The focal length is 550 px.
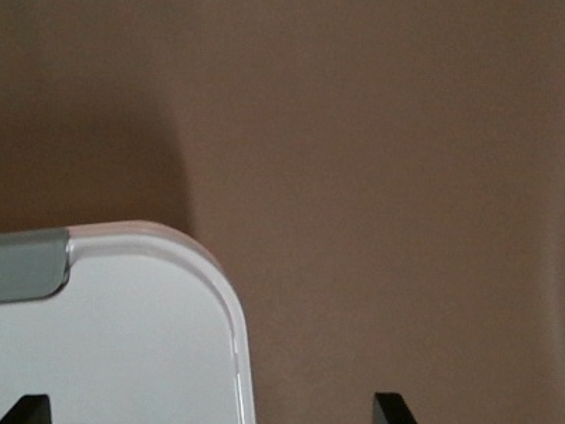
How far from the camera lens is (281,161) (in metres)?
0.427

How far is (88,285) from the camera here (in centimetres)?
26.6

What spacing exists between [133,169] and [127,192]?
0.059ft

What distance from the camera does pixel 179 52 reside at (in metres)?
0.397

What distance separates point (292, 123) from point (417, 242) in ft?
0.468

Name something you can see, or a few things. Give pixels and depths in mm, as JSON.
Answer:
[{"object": "white lid", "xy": [131, 358], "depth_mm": 274}]

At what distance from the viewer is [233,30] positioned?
399 mm

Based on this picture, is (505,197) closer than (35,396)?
No

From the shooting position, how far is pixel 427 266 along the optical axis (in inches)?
18.02

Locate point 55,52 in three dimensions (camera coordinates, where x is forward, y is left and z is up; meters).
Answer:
(0.387, 0.165, 0.116)

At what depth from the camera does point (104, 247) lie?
0.268m

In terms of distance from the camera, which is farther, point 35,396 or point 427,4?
point 427,4

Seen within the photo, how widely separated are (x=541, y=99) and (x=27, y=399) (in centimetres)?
44.0

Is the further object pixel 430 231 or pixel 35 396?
pixel 430 231

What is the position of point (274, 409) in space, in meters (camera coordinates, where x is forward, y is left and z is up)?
(0.457, 0.008, -0.166)

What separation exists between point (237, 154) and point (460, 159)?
0.180 meters

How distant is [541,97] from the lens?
17.82 inches

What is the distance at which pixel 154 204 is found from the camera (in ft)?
1.373
